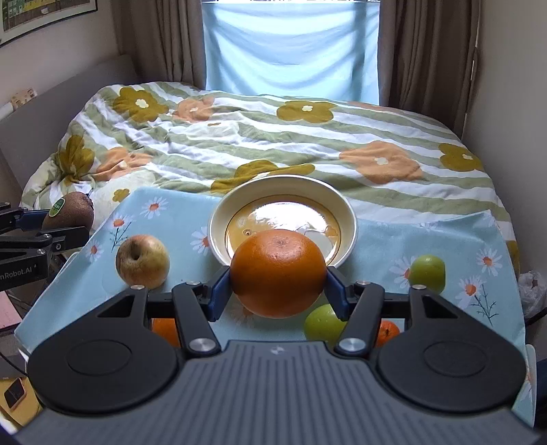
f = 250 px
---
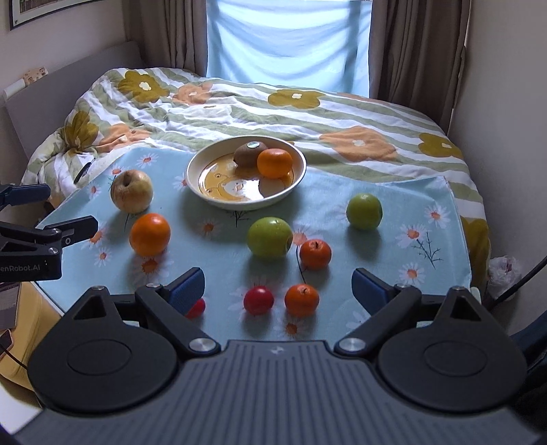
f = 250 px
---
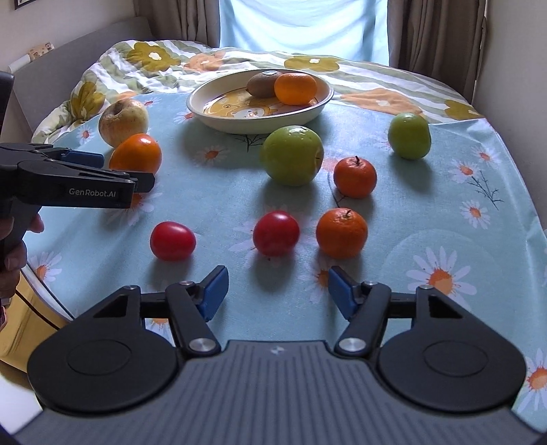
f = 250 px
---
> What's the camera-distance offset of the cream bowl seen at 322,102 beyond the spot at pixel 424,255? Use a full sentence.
Along the optical axis, the cream bowl seen at 322,102 is offset behind the spot at pixel 424,255 by 10.0 cm.
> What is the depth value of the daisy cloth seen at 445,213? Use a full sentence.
The camera sees the daisy cloth seen at 445,213 at a depth of 20.2 cm.
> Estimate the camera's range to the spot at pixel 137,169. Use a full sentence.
The camera is separated from the spot at pixel 137,169 by 21.6 cm.
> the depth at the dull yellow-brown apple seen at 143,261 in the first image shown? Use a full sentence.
As far as I can tell, the dull yellow-brown apple seen at 143,261 in the first image shown is 26.9 cm from the camera.
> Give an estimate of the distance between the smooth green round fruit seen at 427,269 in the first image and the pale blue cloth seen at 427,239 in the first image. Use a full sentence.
A string stretched from the smooth green round fruit seen at 427,269 in the first image to the pale blue cloth seen at 427,239 in the first image would measure 10.2 cm.
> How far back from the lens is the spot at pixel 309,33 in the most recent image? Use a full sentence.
The range from the camera to the spot at pixel 309,33 in the most recent image is 130.9 cm.
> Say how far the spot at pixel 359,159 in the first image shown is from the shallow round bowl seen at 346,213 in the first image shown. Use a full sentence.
A string stretched from the spot at pixel 359,159 in the first image shown to the shallow round bowl seen at 346,213 in the first image shown would measure 53.1 cm.
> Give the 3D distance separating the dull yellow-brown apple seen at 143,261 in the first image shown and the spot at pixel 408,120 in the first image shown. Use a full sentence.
The Euclidean distance from the dull yellow-brown apple seen at 143,261 in the first image shown to the spot at pixel 408,120 in the first image shown measures 119.8 cm.
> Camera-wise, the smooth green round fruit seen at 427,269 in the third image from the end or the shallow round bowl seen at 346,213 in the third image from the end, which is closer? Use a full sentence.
For the smooth green round fruit seen at 427,269 in the third image from the end versus the shallow round bowl seen at 346,213 in the third image from the end, closer to the camera is the smooth green round fruit.
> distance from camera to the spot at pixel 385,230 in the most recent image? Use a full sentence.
Looking through the camera, the spot at pixel 385,230 in the most recent image is about 19.4 cm away.
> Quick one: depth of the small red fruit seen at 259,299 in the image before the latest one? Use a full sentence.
Seen from the camera, the small red fruit seen at 259,299 in the image before the latest one lies at a depth of 25.5 cm.
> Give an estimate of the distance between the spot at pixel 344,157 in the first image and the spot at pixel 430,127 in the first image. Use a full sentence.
From the spot at pixel 344,157 in the first image to the spot at pixel 430,127 in the first image it is 59.2 cm.
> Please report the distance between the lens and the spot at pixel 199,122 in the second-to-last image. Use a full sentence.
The spot at pixel 199,122 in the second-to-last image appears at a camera distance of 102.8 cm.
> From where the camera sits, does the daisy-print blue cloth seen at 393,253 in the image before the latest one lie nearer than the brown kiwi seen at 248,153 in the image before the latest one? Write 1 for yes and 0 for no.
1
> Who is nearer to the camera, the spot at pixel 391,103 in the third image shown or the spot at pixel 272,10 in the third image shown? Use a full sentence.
Looking at the spot at pixel 391,103 in the third image shown and the spot at pixel 272,10 in the third image shown, what sits nearer the lens is the spot at pixel 391,103 in the third image shown.
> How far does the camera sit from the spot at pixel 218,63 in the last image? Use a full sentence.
The camera is separated from the spot at pixel 218,63 in the last image by 112.0 cm.
